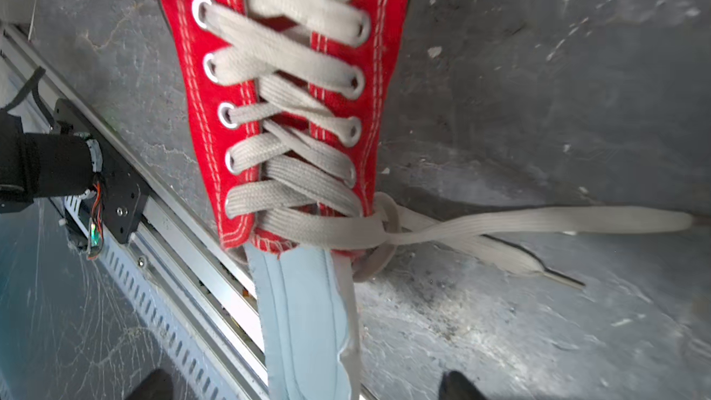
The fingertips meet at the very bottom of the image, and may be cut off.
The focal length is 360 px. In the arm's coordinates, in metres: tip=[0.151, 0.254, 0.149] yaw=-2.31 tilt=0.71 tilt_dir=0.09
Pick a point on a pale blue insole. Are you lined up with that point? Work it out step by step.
Pale blue insole: pixel (305, 349)
Where the gripper would land if it went straight down: (442, 270)
Offset right in the picture ≈ -0.024 m
Offset up in the picture ≈ -0.009 m
Picture right, in the arm's axes = (cos(yaw), sin(yaw)) = (cos(-2.31), sin(-2.31)) = (-0.674, -0.739)
Picture up, in the arm's axes = (-sin(yaw), cos(yaw)) = (0.739, -0.674)
Move = offset right × picture right + offset up × picture up = -0.024 × (-0.674, -0.739) + (-0.009) × (0.739, -0.674) = (0.010, 0.024) m
New position = tip + move = (0.151, 0.254) + (0.010, 0.024) = (0.161, 0.278) m
Length of the move = √(0.010² + 0.024²) = 0.026 m
Lined up (within 0.02 m)? 0.026 ≥ 0.02, so no
